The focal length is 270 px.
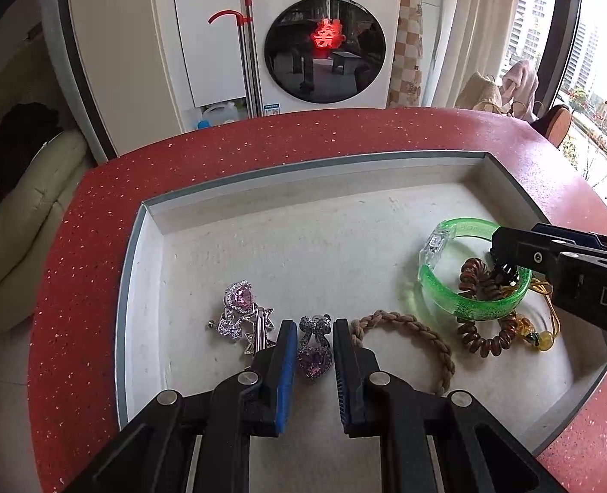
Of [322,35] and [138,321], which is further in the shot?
[322,35]

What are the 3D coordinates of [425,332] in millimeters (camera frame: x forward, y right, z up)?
(125, 64, -45)

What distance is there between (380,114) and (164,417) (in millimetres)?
354

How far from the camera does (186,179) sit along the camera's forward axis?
23.1 cm

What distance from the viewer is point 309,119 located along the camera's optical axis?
0.289m

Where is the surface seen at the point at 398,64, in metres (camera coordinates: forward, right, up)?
(0.973, 0.427, 0.859)

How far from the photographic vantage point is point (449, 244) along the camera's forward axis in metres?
0.169

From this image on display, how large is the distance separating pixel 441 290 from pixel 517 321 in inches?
2.54

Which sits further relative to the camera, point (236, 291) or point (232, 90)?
point (232, 90)

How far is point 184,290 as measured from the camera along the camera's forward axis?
15.5 centimetres

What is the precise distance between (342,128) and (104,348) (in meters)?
0.304

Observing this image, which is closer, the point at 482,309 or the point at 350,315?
the point at 482,309

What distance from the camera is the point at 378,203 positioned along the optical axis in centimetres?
19.4

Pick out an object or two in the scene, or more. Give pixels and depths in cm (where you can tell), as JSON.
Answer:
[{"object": "braided brown hair tie", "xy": [418, 330]}, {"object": "shallow white tray", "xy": [269, 205], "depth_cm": 18.9}, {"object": "purple heart-and-bow brooch", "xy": [313, 354], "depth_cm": 12.2}, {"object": "washing machine", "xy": [325, 38], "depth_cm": 80.5}, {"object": "sofa", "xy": [20, 223]}]

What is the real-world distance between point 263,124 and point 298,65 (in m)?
0.842

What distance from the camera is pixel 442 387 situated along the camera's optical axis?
0.356 feet

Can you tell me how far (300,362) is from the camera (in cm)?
12.1

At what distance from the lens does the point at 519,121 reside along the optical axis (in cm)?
34.4
